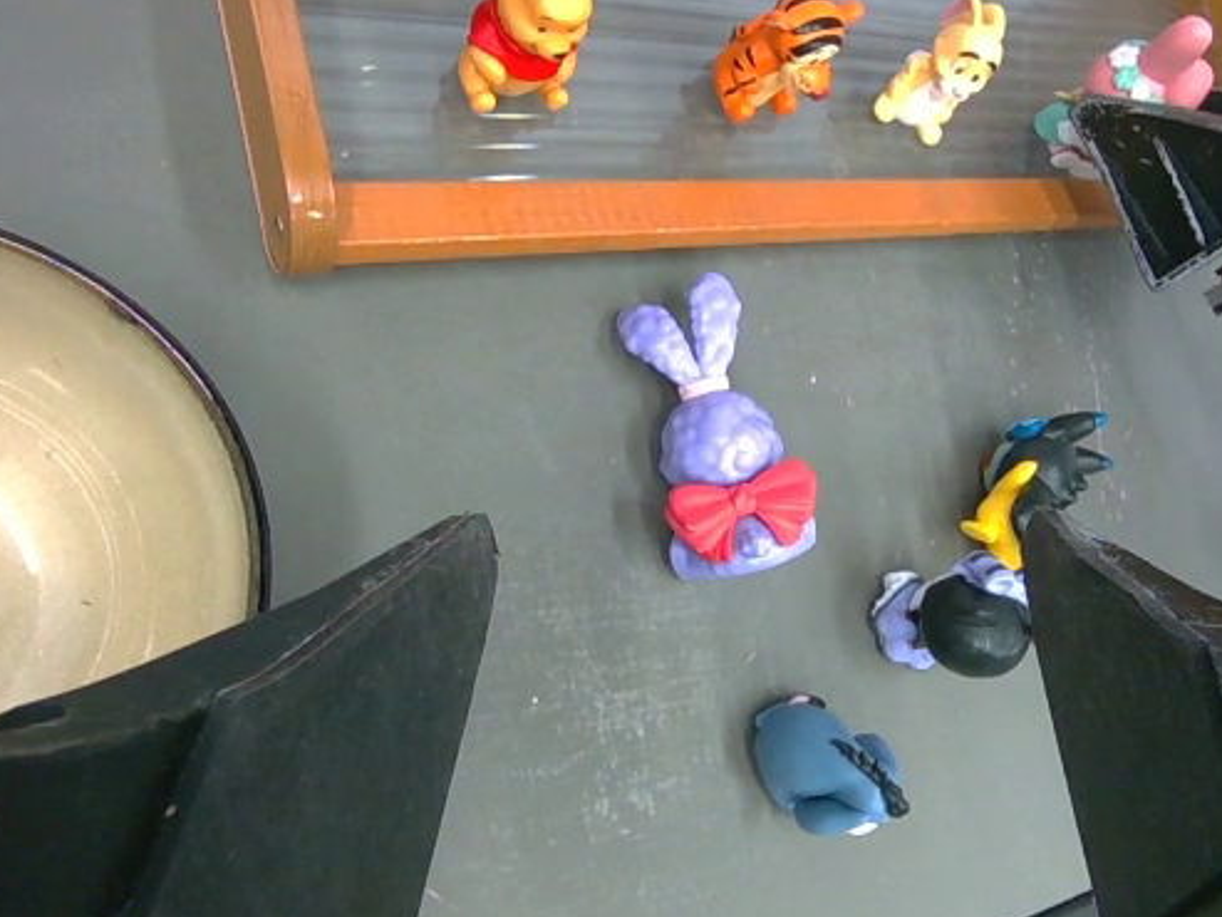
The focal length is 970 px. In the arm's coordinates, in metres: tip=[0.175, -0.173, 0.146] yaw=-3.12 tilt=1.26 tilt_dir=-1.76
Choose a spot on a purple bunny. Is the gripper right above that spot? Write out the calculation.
Purple bunny: at (739, 511)
Spot straight below the gripper: (488, 621)
Error right in the image ≈ 0.060 m
Error up in the image ≈ 0.032 m
Image right, in the arm's axes = (cos(yaw), sin(yaw)) = (cos(-3.12), sin(-3.12)) = (-1.000, -0.022)
Image up, in the arm's axes = (-sin(yaw), cos(yaw)) = (0.022, -1.000)
Move = error right × image right + error up × image up = 0.060 × (-1.000, -0.022) + 0.032 × (0.022, -1.000) = (-0.059, -0.033) m
Target = tip + move = (0.175, -0.173) + (-0.059, -0.033) = (0.116, -0.206) m
Distance to move = √((-0.059)² + (-0.033)²) = 0.068 m
Lined up (within 0.02 m)? 0.068 ≥ 0.02, so no
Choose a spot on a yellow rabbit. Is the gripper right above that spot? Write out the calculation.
Yellow rabbit: at (938, 78)
Spot straight below the gripper: (488, 621)
Error right in the image ≈ 0.128 m
Error up in the image ≈ 0.191 m
Image right, in the arm's axes = (cos(yaw), sin(yaw)) = (cos(-3.12), sin(-3.12)) = (-1.000, -0.022)
Image up, in the arm's axes = (-sin(yaw), cos(yaw)) = (0.022, -1.000)
Move = error right × image right + error up × image up = 0.128 × (-1.000, -0.022) + 0.191 × (0.022, -1.000) = (-0.124, -0.194) m
Target = tip + move = (0.175, -0.173) + (-0.124, -0.194) = (0.051, -0.367) m
Distance to move = √((-0.124)² + (-0.194)²) = 0.230 m
Lined up (within 0.02 m)? 0.230 ≥ 0.02, so no
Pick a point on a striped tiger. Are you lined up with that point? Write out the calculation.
Striped tiger: at (777, 53)
Spot straight below the gripper: (488, 621)
Error right in the image ≈ 0.058 m
Error up in the image ≈ 0.169 m
Image right, in the arm's axes = (cos(yaw), sin(yaw)) = (cos(-3.12), sin(-3.12)) = (-1.000, -0.022)
Image up, in the arm's axes = (-sin(yaw), cos(yaw)) = (0.022, -1.000)
Move = error right × image right + error up × image up = 0.058 × (-1.000, -0.022) + 0.169 × (0.022, -1.000) = (-0.054, -0.170) m
Target = tip + move = (0.175, -0.173) + (-0.054, -0.170) = (0.121, -0.343) m
Distance to move = √((-0.054)² + (-0.170)²) = 0.178 m
Lined up (within 0.02 m)? 0.178 ≥ 0.02, so no
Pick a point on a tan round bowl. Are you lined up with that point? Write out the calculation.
Tan round bowl: at (105, 529)
Spot straight below the gripper: (488, 621)
Error right in the image ≈ -0.090 m
Error up in the image ≈ 0.011 m
Image right, in the arm's axes = (cos(yaw), sin(yaw)) = (cos(-3.12), sin(-3.12)) = (-1.000, -0.022)
Image up, in the arm's axes = (-sin(yaw), cos(yaw)) = (0.022, -1.000)
Move = error right × image right + error up × image up = -0.090 × (-1.000, -0.022) + 0.011 × (0.022, -1.000) = (0.090, -0.009) m
Target = tip + move = (0.175, -0.173) + (0.090, -0.009) = (0.265, -0.182) m
Distance to move = √(0.090² + (-0.009)²) = 0.090 m
Lined up (within 0.02 m)? 0.090 ≥ 0.02, so no
